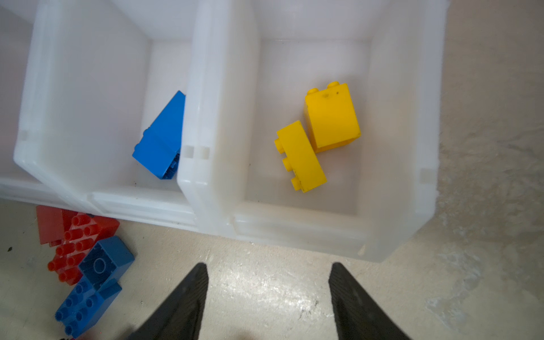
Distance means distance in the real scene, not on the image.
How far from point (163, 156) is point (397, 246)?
7.62 inches

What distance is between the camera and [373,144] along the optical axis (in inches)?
5.64

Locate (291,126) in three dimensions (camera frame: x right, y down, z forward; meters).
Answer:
(0.017, -0.029, 0.146)

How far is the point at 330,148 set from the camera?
0.510 ft

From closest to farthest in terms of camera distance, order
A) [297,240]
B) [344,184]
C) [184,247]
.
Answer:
1. [297,240]
2. [344,184]
3. [184,247]

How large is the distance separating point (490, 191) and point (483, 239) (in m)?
0.04

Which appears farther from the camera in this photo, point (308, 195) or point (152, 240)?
point (152, 240)

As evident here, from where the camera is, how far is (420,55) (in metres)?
0.09

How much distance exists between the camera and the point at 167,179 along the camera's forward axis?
0.611 ft

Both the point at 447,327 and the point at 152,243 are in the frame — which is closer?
the point at 447,327

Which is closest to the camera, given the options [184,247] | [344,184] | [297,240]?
[297,240]

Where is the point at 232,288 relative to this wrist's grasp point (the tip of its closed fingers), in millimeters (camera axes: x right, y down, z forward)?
(-33, 56, 85)

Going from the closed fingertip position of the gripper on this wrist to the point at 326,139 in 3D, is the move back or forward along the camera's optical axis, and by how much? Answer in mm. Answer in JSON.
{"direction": "forward", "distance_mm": 46}

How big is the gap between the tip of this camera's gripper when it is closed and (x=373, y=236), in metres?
0.07

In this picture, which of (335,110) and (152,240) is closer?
(335,110)

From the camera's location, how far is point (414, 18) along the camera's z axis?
0.10 meters

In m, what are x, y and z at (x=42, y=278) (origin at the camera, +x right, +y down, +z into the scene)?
(-0.255, 0.117, 0.215)

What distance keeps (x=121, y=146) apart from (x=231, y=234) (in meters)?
0.13

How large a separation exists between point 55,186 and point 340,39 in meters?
0.26

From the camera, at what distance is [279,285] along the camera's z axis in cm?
17.3

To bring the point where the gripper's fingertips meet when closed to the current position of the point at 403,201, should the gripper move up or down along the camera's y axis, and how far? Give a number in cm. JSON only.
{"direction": "up", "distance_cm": 3.4}

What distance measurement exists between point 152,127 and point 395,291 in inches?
9.49

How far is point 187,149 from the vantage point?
108 millimetres

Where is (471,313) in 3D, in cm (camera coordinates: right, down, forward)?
(15.8, 10.7, 14.9)

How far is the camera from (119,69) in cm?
17.2

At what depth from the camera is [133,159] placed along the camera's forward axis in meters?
0.20
